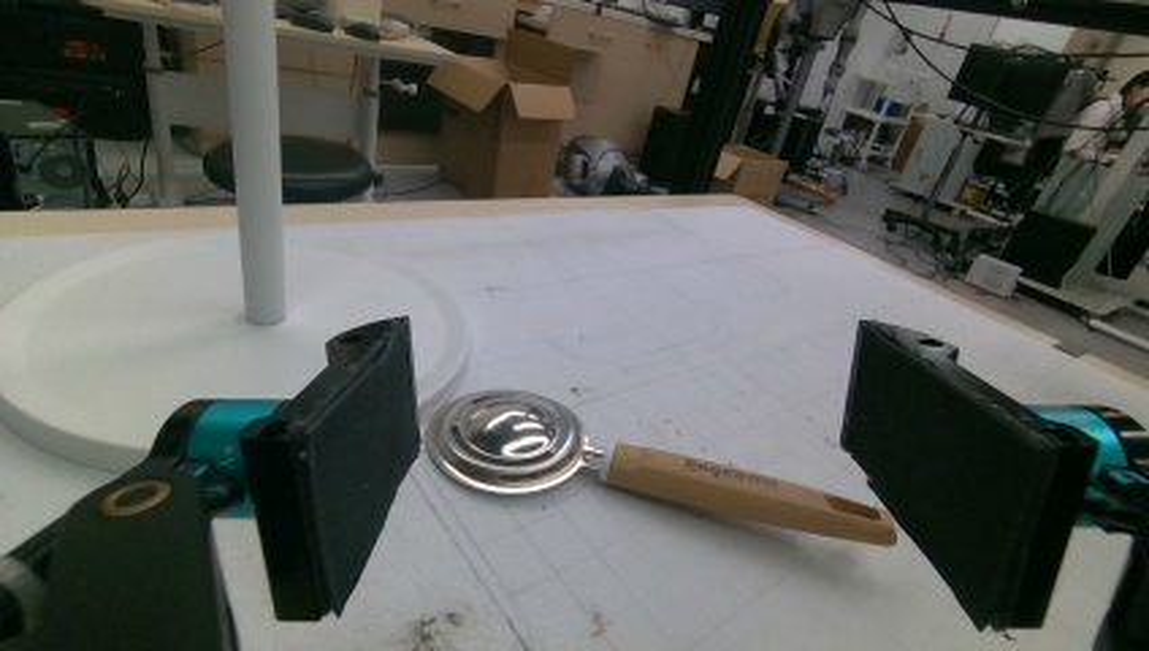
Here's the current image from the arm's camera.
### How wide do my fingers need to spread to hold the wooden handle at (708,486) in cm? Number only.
1.8

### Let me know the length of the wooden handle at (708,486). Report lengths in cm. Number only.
11.9

